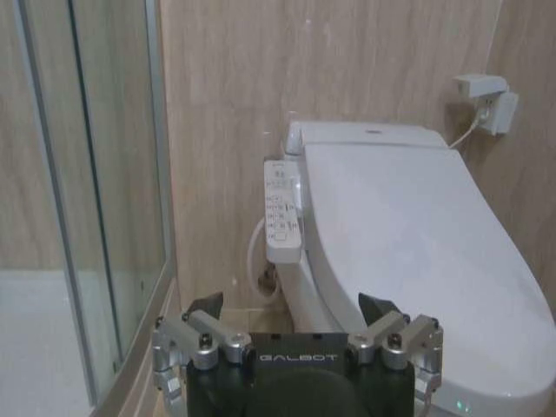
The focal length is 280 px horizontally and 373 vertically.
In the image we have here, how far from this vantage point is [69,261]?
536 millimetres

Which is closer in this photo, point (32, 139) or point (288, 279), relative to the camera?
point (288, 279)

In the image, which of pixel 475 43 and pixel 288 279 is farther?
pixel 475 43

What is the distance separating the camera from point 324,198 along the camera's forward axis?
57.4 centimetres

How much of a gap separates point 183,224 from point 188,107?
304mm

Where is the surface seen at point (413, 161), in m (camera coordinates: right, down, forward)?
(0.310, -0.091, 0.659)

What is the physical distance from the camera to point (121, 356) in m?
0.705

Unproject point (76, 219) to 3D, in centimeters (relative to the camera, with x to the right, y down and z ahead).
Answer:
(-39.8, 0.9, 54.4)

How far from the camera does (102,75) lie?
1.948ft

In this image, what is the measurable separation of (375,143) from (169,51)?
65.0 centimetres

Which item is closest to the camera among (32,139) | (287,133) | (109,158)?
(109,158)

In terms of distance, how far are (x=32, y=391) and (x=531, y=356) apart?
0.952m

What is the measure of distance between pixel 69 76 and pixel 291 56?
1.972 feet

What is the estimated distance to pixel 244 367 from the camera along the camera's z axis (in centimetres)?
14.8

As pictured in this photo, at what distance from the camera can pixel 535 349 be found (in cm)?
38.2

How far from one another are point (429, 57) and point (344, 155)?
1.754ft

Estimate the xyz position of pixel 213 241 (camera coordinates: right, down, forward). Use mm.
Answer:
(-248, 79, 1025)

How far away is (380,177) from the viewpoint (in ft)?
2.029

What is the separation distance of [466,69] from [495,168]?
0.882 feet

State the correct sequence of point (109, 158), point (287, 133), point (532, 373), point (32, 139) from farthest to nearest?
point (32, 139), point (287, 133), point (109, 158), point (532, 373)

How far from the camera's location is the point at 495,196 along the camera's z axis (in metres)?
0.931

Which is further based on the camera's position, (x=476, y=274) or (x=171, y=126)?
(x=171, y=126)

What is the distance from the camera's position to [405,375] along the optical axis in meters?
0.140
